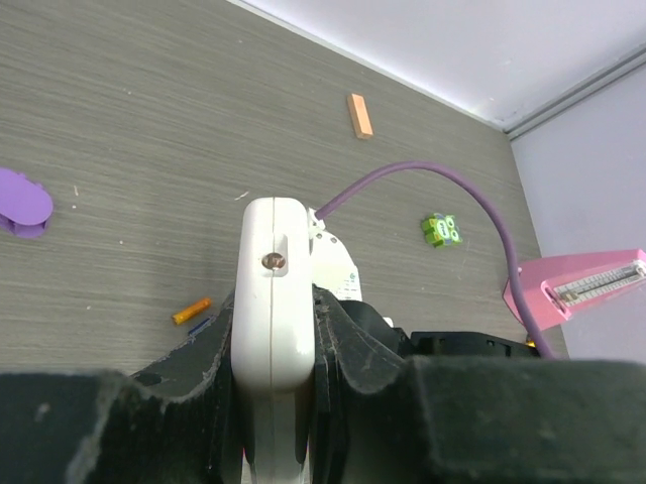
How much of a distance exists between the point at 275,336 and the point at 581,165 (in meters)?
1.016

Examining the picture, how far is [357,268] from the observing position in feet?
1.984

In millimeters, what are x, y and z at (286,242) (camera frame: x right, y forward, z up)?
(-9, 105, 0)

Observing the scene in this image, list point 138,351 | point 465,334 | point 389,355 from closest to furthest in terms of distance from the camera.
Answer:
1. point 389,355
2. point 465,334
3. point 138,351

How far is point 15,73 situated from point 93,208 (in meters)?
0.163

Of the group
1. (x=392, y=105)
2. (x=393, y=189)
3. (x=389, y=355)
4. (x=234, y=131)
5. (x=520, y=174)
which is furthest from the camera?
(x=520, y=174)

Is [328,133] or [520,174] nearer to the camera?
[328,133]

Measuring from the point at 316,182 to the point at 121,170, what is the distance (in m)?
0.264

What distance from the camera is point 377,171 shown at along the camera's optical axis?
0.635m

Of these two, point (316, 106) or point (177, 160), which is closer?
point (177, 160)

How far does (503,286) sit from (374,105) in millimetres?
394

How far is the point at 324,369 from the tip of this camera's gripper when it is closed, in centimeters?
5.8

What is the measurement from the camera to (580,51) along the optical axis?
2.841 ft

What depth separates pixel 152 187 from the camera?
18.39 inches

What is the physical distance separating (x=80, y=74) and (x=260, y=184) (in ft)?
0.787

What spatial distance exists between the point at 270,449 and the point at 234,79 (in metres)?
0.576

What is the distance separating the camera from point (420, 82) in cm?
88.3

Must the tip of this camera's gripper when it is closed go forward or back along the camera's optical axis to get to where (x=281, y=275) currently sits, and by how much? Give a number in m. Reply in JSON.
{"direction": "back", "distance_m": 0.050}

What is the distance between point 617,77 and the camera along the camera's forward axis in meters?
0.896

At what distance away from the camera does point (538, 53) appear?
2.818 feet

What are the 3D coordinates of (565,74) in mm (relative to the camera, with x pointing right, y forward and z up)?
(493, 919, 343)

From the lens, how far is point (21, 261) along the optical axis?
1.204 ft

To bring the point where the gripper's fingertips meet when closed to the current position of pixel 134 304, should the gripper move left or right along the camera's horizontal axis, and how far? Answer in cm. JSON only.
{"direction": "left", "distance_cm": 17.0}

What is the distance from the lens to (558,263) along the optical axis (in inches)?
30.22

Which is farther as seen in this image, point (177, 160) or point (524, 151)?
point (524, 151)

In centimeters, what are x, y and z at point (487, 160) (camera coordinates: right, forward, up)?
(34.0, 93.5, 17.0)

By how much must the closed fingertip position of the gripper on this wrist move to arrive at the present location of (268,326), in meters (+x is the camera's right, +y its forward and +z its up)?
(0.003, -0.057, 0.001)
